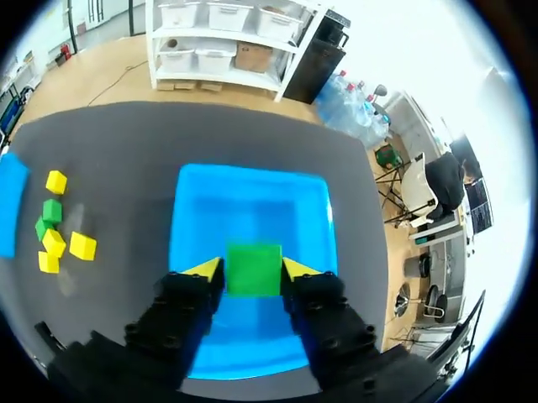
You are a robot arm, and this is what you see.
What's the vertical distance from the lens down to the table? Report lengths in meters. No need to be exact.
0.23 m.
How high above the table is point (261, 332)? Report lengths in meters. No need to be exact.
0.00 m.
